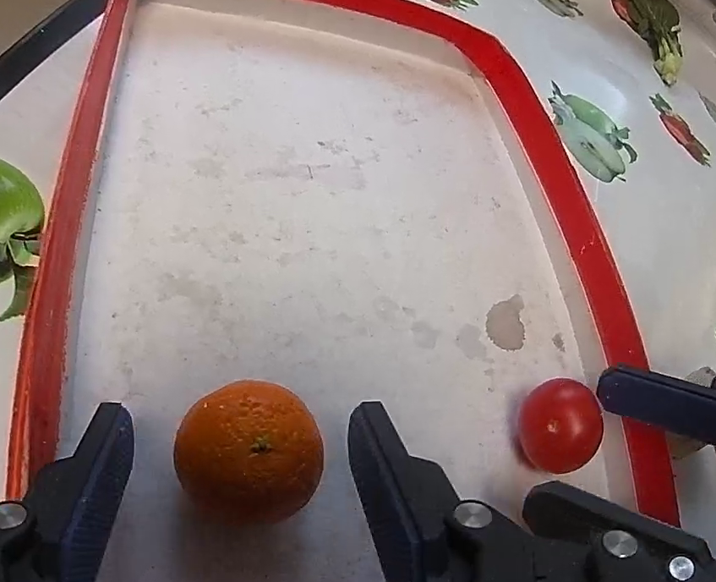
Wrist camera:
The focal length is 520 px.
3D dist the point at (497, 471) to the point at (636, 418):
5.4 cm.
3D dist the point at (539, 581) to the point at (565, 108):
32.2 cm.
3D dist the point at (147, 266) to the point at (19, 577):
10.8 cm.
